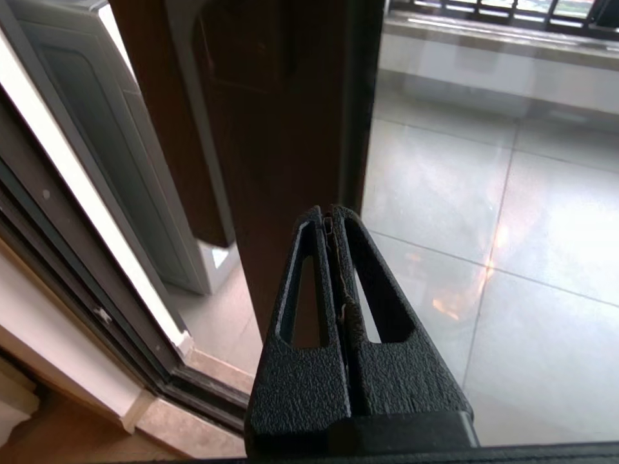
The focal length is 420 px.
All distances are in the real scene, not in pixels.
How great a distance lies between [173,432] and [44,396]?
363mm

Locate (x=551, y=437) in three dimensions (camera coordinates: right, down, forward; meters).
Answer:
(0.594, 0.505, 1.026)

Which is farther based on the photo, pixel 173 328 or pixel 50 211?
pixel 173 328

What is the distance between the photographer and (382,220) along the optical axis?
1416 millimetres

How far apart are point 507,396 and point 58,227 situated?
1097mm

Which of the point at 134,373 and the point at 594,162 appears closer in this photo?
the point at 134,373

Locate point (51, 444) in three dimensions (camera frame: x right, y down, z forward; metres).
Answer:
(-0.629, 0.520, 0.971)

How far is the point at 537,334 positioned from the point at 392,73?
1.27 m

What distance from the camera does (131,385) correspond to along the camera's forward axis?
94.5 cm

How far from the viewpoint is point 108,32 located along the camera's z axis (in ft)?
1.99

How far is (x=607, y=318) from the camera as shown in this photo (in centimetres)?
120.6

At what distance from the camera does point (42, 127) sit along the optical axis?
489mm

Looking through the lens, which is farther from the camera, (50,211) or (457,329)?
(457,329)

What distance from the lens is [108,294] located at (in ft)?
2.33

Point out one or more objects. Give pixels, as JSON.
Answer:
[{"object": "stile", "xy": [291, 128]}]

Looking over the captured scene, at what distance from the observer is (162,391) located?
101.6cm

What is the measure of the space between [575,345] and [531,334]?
0.378 ft

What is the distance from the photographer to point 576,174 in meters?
1.52
